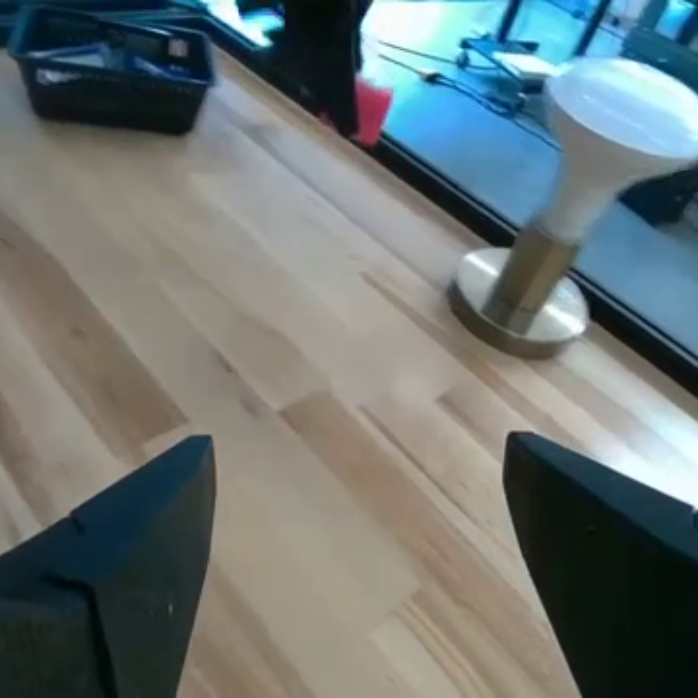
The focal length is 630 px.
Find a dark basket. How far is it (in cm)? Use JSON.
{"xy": [78, 94], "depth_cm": 49.8}
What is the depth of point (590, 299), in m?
0.483
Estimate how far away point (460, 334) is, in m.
0.438
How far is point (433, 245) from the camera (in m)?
0.513
